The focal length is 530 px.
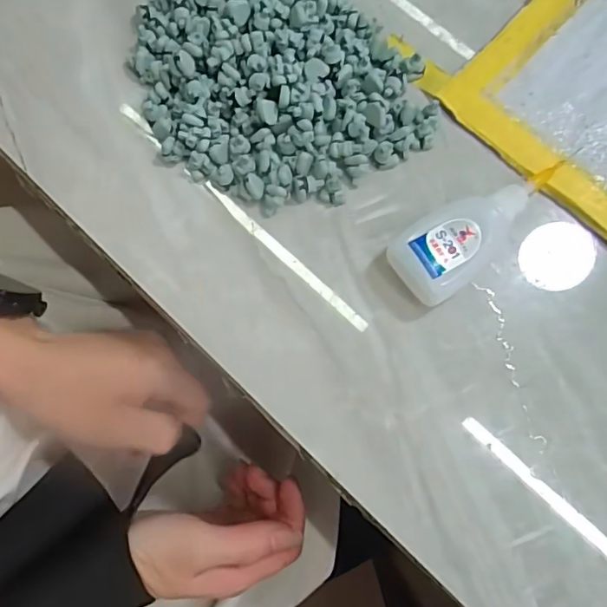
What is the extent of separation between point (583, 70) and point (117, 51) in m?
0.247

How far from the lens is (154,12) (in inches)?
11.09

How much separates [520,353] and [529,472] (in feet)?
0.172

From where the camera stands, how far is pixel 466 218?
0.240 meters

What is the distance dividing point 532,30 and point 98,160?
0.238 metres

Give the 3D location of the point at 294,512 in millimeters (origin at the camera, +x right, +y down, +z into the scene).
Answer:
(-5, 121, 309)

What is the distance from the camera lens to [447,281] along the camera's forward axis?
0.773ft

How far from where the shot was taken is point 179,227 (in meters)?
0.264

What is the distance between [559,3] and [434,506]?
0.888ft

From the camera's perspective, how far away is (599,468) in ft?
0.769

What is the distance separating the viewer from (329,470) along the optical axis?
236mm

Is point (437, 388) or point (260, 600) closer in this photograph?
point (437, 388)

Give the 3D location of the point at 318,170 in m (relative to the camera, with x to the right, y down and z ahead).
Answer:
(0.007, -0.065, 0.260)

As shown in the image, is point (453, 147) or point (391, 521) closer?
point (391, 521)

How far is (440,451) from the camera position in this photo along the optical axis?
23.5 centimetres

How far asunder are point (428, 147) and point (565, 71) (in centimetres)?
8.5

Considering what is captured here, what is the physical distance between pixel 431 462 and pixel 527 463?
4.2cm

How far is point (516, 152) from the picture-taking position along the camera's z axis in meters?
0.268

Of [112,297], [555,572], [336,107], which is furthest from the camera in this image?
[112,297]

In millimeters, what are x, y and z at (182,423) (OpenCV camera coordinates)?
(-67, 67, 298)

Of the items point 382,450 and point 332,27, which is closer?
point 382,450

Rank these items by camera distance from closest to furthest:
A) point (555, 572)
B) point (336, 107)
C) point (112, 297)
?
1. point (555, 572)
2. point (336, 107)
3. point (112, 297)

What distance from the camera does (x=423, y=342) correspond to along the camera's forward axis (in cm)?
24.7
